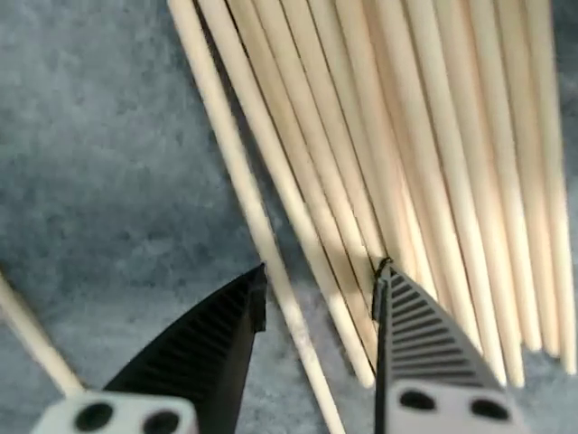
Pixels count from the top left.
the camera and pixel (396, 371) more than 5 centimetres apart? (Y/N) Y
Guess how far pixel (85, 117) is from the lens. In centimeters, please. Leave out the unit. 10.8
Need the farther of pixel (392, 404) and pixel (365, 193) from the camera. pixel (365, 193)
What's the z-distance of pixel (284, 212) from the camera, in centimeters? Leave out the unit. 11.9
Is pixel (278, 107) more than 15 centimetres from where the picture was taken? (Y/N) N
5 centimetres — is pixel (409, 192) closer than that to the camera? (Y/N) N
